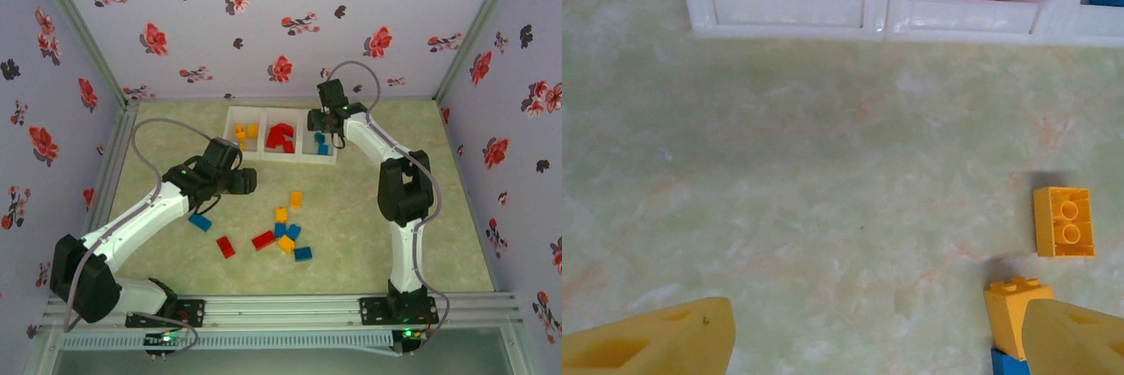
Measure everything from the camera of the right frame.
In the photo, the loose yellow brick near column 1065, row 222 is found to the right of the gripper.
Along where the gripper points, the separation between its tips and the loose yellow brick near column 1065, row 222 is 14.6 cm.
